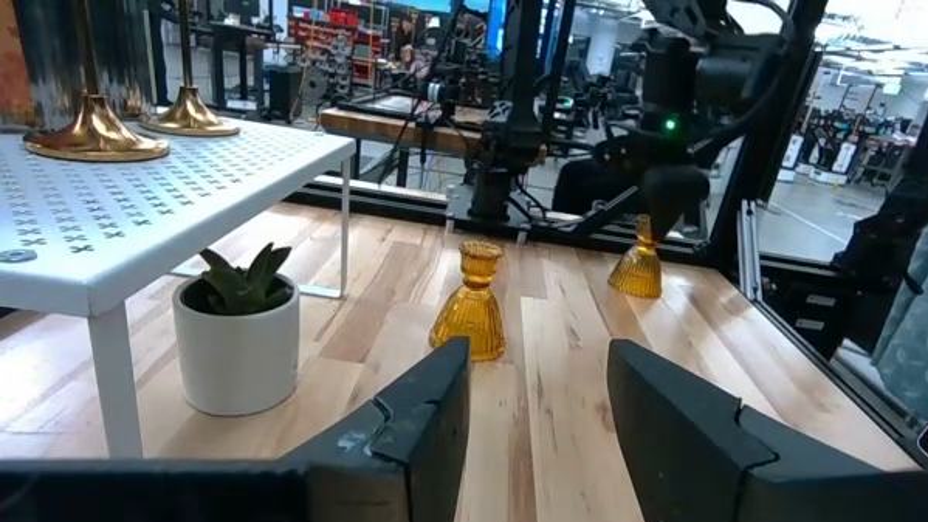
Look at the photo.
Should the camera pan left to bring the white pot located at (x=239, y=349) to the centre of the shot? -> yes
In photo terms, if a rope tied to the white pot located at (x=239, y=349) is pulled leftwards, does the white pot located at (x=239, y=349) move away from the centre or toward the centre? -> away from the centre
